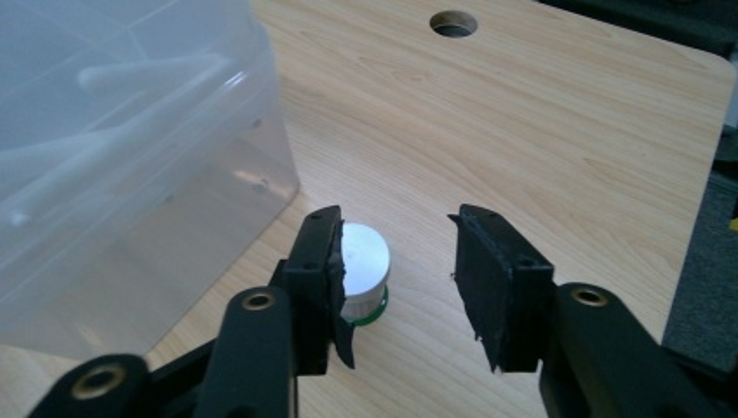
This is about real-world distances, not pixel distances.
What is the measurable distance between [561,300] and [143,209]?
16.6cm

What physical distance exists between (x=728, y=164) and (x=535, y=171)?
3.992ft

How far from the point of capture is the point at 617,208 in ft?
0.870

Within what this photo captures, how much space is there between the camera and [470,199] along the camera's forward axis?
0.273 metres

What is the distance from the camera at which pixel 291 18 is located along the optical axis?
405mm

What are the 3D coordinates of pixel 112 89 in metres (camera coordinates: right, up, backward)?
(-0.096, 0.045, -0.141)

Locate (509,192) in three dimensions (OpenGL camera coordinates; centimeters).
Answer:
(10.2, 1.2, -27.5)

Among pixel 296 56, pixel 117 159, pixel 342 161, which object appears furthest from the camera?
pixel 296 56

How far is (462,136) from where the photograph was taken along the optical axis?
0.305 meters

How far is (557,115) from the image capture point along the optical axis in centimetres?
31.5

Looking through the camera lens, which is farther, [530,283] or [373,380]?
[373,380]

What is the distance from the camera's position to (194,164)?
17.6 centimetres

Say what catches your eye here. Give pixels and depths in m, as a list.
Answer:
- small silver-capped jar [364, 269]: 0.187 m

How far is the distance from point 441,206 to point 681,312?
93.2 centimetres

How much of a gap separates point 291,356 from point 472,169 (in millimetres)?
253

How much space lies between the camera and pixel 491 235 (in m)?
0.084

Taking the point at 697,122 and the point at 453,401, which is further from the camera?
the point at 697,122

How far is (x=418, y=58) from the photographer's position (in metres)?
0.361
